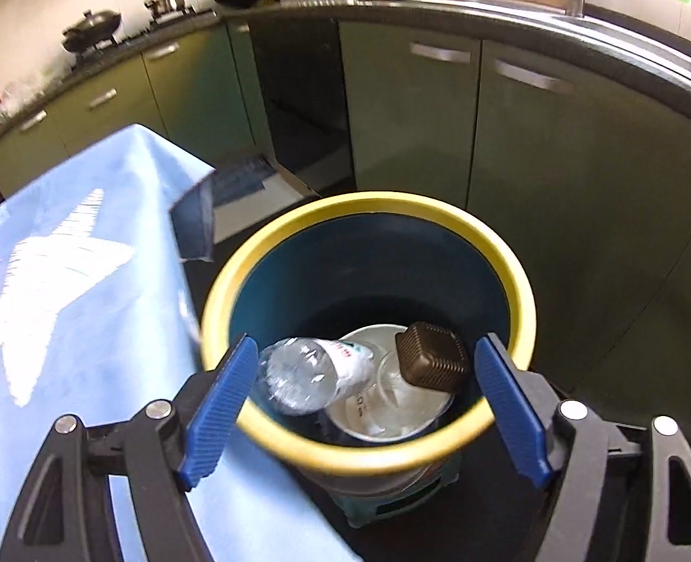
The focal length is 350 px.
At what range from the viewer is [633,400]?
1.649 feet

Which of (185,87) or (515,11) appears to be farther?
(185,87)

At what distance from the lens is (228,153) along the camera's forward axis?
5.177ft

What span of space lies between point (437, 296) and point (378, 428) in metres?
0.14

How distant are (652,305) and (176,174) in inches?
28.59

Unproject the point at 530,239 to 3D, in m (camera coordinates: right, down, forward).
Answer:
(0.334, -0.070, 0.568)

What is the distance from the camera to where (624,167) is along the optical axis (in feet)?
1.12

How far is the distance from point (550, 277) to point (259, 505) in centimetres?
60.7

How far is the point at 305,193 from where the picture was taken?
55.61 inches

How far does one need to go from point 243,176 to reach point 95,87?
85.2 cm

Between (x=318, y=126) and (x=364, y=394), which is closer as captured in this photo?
(x=364, y=394)

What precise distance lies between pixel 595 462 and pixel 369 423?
0.908 feet

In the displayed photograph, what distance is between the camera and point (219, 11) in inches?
46.31

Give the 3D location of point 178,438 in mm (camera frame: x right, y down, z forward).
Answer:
(-40, 38, 70)

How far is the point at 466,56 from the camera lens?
45.6cm

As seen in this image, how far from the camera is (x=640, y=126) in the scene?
0.29 metres

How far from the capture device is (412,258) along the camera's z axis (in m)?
0.32

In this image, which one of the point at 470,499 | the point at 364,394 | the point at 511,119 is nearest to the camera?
the point at 364,394

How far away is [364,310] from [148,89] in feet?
4.67

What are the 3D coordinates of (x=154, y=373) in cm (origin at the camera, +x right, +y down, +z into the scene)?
(-10.4, 5.2, 16.7)

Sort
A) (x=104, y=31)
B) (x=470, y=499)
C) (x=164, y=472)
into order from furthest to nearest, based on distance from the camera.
(x=104, y=31)
(x=470, y=499)
(x=164, y=472)

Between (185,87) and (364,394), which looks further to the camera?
(185,87)

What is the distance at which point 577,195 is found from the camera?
0.43 metres
